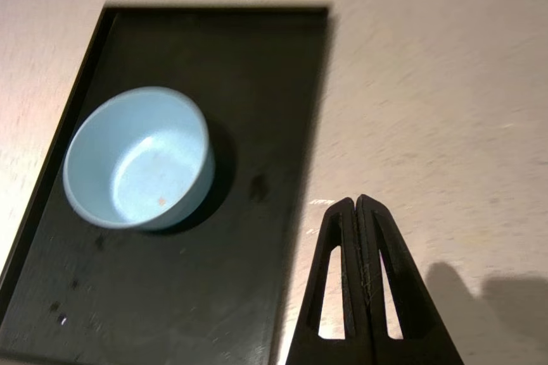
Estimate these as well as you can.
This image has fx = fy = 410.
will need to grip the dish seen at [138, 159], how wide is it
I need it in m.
About 0.133 m, judging by the image.
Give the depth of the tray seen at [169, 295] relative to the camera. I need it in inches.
Looks like 13.1 in.
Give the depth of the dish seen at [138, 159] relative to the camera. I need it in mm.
378 mm, roughly.
